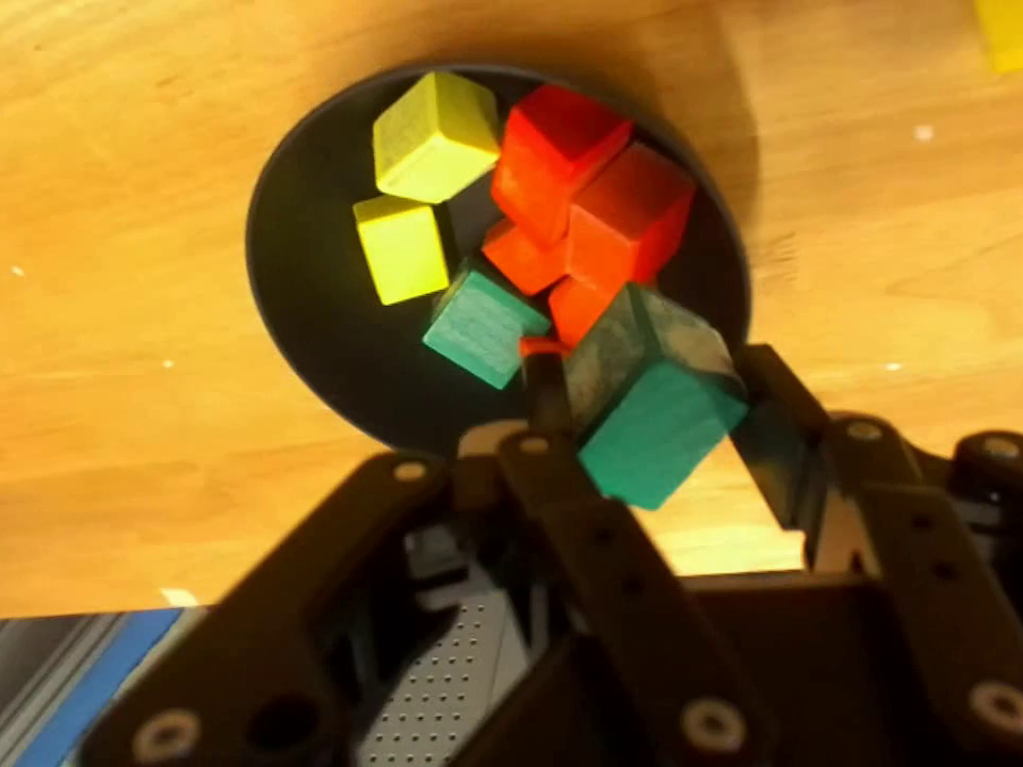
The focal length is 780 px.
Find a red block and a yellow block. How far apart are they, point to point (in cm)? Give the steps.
Red block: at (631, 211), depth: about 25.3 cm
Yellow block: at (437, 136), depth: about 24.3 cm
Offset across the image: about 6.5 cm
Depth offset = 25.3 - 24.3 = 1.0 cm
Distance = sqrt(offset across the image^2 + depth offset^2) = sqrt(6.5^2 + 1.0^2) = 6.6 cm
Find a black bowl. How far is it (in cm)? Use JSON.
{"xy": [346, 339], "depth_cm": 30.0}
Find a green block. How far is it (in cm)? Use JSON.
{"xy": [489, 317], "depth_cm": 29.9}
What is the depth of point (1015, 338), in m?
0.297
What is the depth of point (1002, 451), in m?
0.117
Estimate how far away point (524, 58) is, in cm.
26.3
